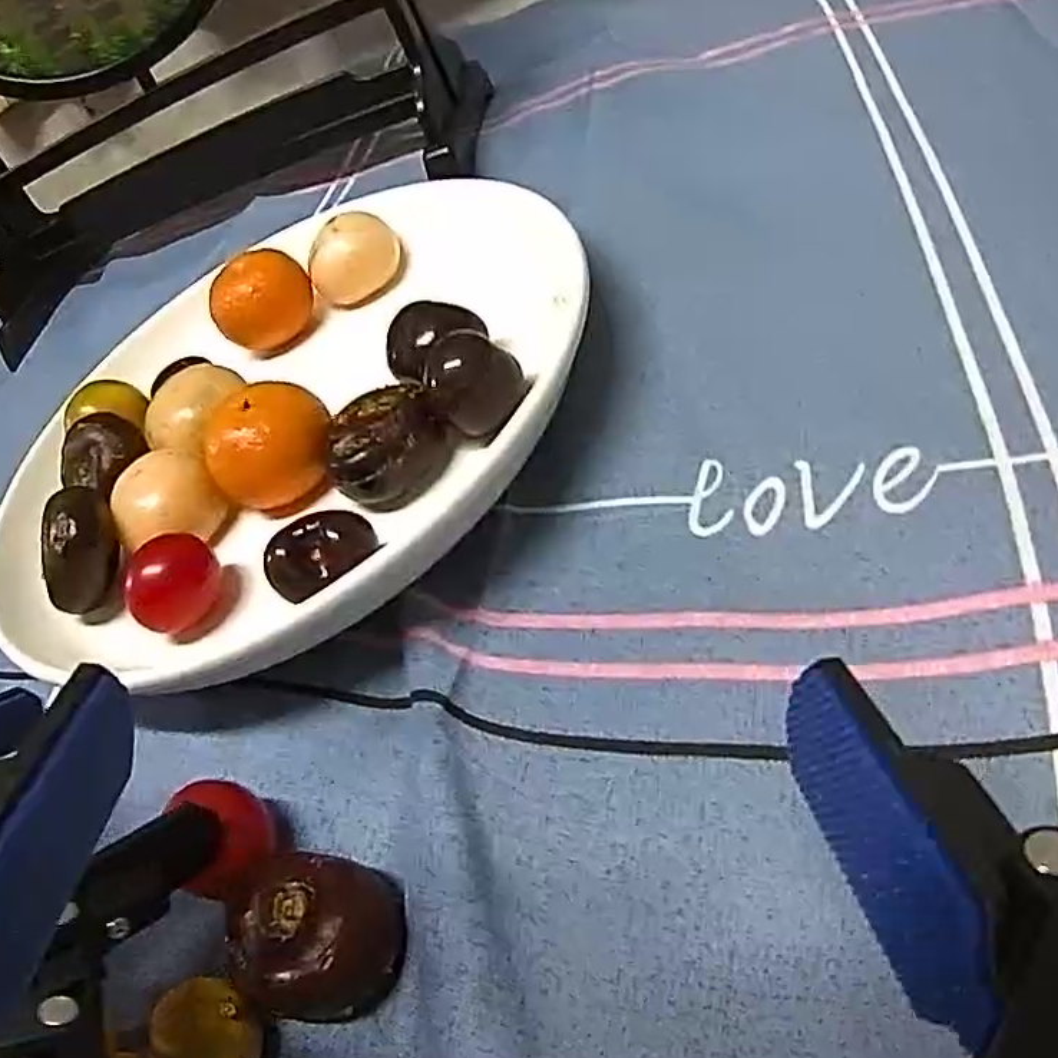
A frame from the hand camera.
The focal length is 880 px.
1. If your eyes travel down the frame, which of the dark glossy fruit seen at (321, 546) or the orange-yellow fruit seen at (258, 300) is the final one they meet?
the dark glossy fruit
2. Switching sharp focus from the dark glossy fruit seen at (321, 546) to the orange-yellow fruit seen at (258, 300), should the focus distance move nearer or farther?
farther
